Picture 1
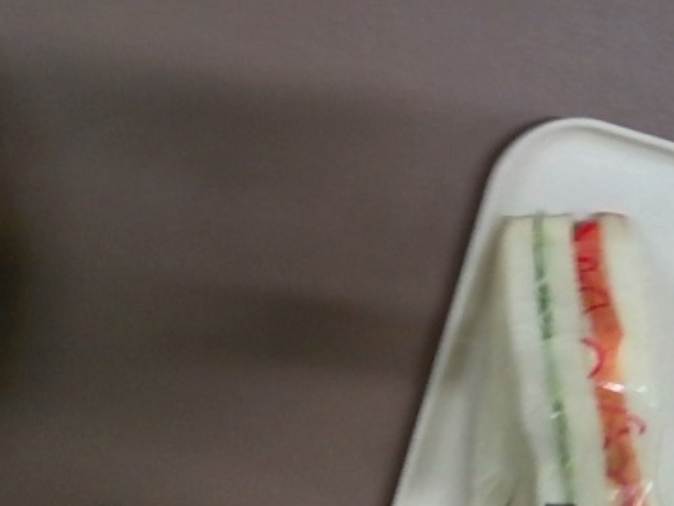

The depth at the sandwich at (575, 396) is 255 mm.
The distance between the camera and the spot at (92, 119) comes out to 305 mm.
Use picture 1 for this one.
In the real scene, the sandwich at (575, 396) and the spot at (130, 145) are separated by 200 mm, point to point.
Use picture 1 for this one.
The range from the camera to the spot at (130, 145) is 305 mm.
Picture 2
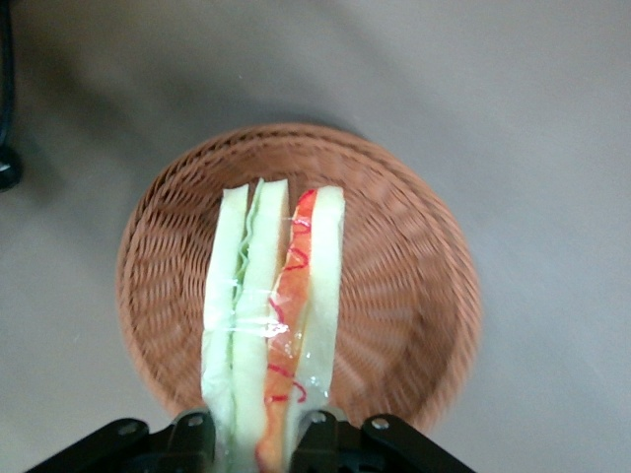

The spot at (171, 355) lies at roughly 348 mm from the camera.
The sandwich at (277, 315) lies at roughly 126 mm from the camera.
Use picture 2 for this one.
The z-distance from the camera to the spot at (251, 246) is 142 mm.
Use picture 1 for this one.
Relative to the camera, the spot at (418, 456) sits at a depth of 317 mm.
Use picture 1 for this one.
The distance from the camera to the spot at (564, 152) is 278 mm.
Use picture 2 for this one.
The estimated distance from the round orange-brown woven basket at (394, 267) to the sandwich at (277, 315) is 208 mm.
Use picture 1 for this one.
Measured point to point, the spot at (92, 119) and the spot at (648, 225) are 228 mm apart.
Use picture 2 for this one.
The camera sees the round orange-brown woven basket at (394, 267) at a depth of 320 mm.
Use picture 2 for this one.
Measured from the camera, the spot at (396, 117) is 307 mm away.
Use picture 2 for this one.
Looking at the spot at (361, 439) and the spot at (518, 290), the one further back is the spot at (518, 290).
